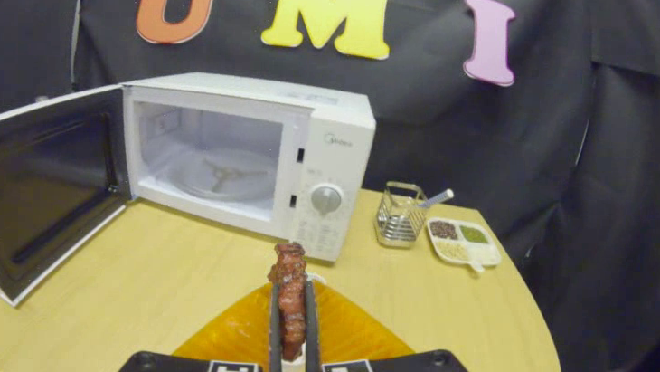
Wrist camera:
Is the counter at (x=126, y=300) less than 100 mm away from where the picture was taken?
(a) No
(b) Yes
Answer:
a
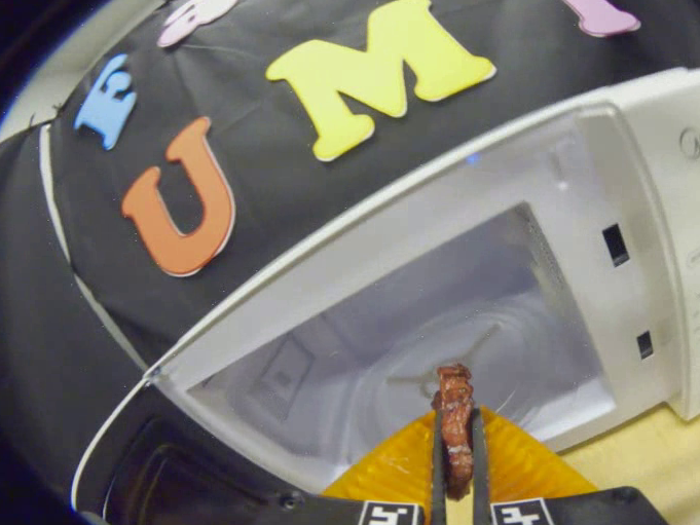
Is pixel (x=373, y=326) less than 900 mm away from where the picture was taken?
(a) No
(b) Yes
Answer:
b
